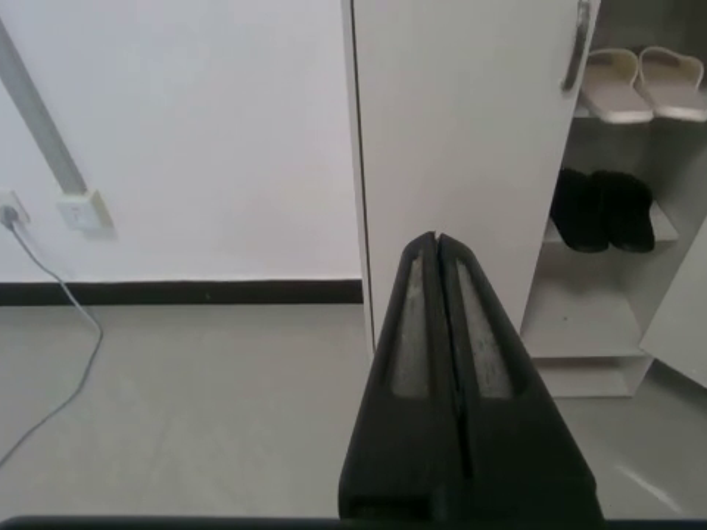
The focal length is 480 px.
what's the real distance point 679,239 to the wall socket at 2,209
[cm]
114.5 centimetres
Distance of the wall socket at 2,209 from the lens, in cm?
95.2 centimetres
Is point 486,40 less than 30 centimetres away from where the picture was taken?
No
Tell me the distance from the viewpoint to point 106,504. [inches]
31.0 inches
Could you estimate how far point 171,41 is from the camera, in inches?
28.9 inches
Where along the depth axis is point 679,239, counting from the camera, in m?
0.657 metres
